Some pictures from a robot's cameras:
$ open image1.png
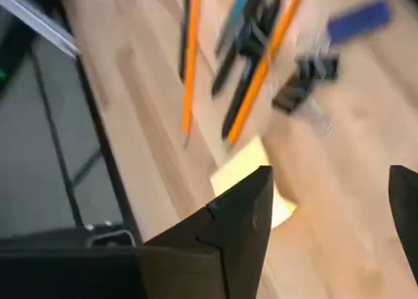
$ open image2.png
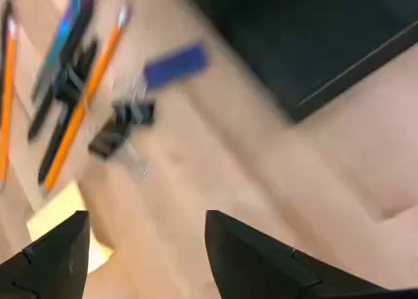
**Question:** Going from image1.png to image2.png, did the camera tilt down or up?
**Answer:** Up.

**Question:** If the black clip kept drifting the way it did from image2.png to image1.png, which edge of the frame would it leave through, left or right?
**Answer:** Right.

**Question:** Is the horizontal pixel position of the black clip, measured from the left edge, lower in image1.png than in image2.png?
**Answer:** No.

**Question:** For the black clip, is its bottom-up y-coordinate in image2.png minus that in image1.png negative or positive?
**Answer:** Negative.

